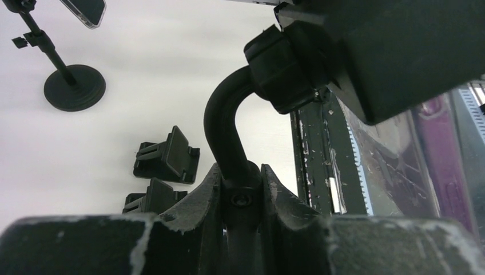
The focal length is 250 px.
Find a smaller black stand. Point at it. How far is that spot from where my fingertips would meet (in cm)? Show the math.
Where the fingertips would meet: pixel (243, 169), depth ≈ 14.9 cm
Smaller black stand: pixel (167, 160), depth ≈ 37.5 cm
Ahead = object depth − fingertip depth = 37.5 − 14.9 = 22.6 cm
Right of the fingertips ≈ -11.8 cm
Down from the fingertips ≈ 1.5 cm
Straight-line distance = √(ahead² + right² + down²) = √(22.6² + (-11.8)² + 1.5²) = 25.5 cm
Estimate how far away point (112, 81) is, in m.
0.538
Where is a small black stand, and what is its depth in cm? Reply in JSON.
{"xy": [75, 87], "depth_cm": 50.1}
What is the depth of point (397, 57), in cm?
6.6
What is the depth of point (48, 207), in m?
0.414
